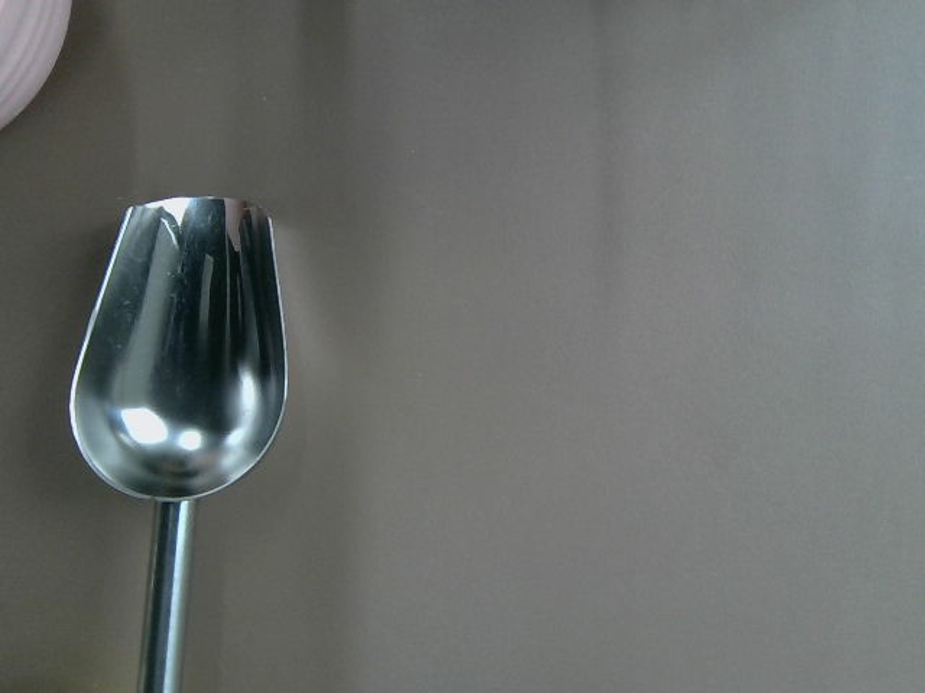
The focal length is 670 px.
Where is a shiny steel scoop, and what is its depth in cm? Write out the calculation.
Pixel: (181, 363)
Edge pixels: (69, 409), (253, 465)
Size in the image = √((253 − 69)² + (465 − 409)²) = 192 px
Physical size ≈ 8.5 cm
Depth = focal length × physical size ÷ size in the image = 670 × 8.5 ÷ 192 = 29.7 cm
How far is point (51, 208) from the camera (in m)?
0.341
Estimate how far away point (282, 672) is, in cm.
34.9
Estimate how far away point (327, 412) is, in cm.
34.5
